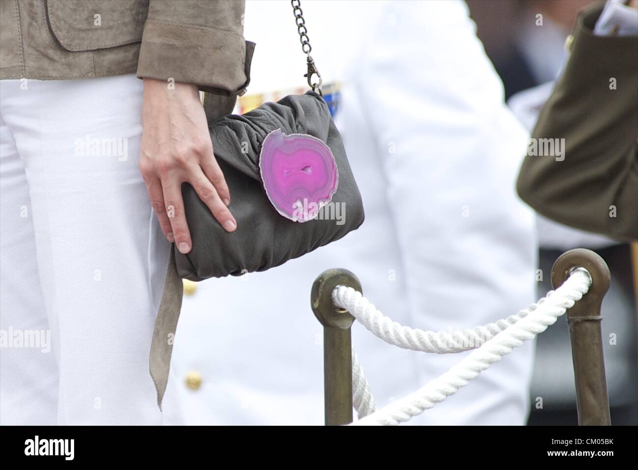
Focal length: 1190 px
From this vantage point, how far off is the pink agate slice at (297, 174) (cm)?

Estimated at 123 centimetres.

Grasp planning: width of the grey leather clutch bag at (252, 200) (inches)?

Approximately 9 inches.

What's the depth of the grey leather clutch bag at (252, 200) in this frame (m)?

It's roughly 1.21 metres from the lens.

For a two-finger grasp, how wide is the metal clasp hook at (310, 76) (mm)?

Somewhere near 18 millimetres.

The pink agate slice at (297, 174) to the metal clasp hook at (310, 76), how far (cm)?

approx 13 centimetres

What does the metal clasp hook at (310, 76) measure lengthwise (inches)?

Somewhere around 2 inches.

